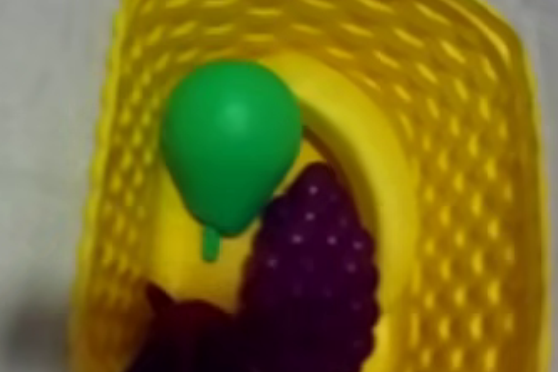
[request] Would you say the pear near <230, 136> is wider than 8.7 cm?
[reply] no
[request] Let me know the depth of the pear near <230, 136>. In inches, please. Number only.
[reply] 10.8
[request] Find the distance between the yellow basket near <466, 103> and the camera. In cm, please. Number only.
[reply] 29.4
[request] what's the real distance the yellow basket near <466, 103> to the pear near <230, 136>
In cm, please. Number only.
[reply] 11.8
